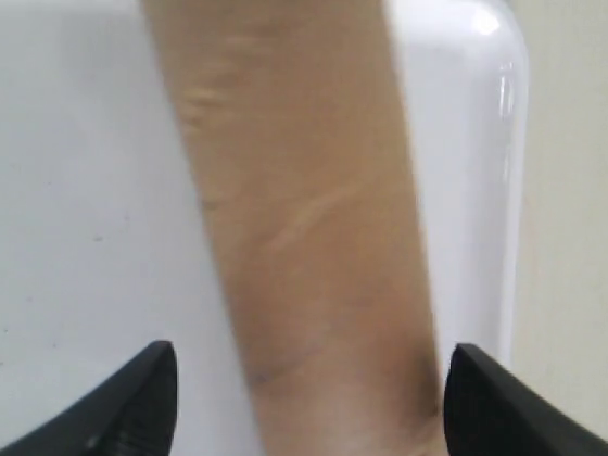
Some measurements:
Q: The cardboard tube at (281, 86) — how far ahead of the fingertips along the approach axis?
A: 0.052 meters
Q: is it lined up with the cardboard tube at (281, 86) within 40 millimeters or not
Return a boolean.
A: false
